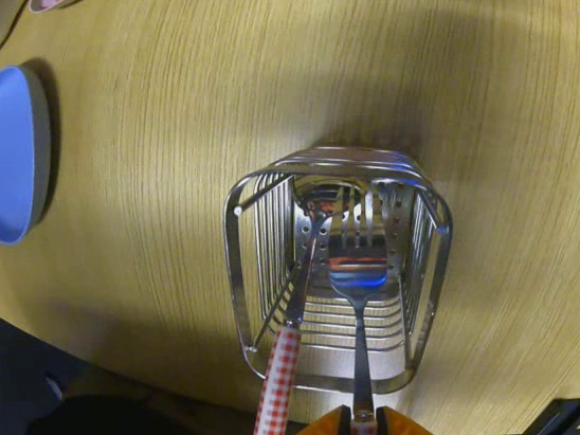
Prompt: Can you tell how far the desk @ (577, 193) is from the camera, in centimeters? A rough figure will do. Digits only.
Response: 17

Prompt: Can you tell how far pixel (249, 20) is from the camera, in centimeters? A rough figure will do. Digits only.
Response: 19

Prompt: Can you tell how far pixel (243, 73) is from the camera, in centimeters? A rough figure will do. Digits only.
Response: 20

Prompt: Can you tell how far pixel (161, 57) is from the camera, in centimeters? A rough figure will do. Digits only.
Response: 21

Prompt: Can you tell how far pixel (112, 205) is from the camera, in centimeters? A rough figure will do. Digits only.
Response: 26

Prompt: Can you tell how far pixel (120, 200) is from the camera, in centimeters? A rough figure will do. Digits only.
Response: 26

